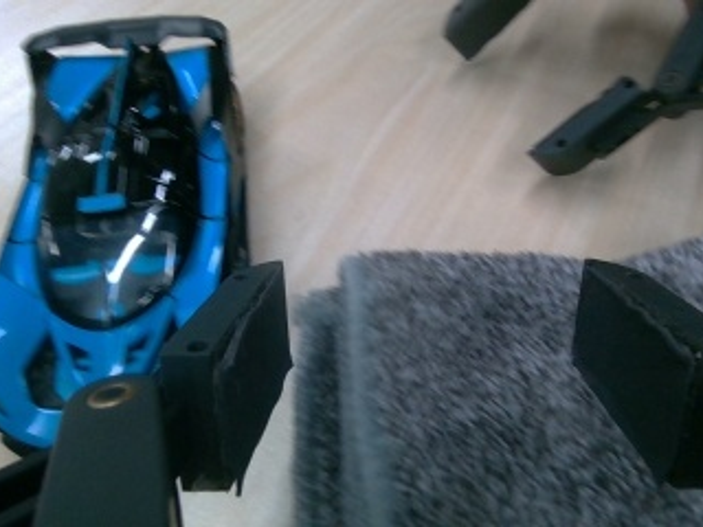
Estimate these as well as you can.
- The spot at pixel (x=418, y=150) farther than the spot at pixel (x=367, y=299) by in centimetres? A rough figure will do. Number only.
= 5
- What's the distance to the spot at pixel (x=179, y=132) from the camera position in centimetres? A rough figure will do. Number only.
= 16
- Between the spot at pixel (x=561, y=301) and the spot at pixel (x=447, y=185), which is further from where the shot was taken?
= spot at pixel (x=447, y=185)
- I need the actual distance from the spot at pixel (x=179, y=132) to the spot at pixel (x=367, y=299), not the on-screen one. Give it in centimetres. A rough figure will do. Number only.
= 8
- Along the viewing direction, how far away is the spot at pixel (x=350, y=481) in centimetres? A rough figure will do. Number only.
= 12
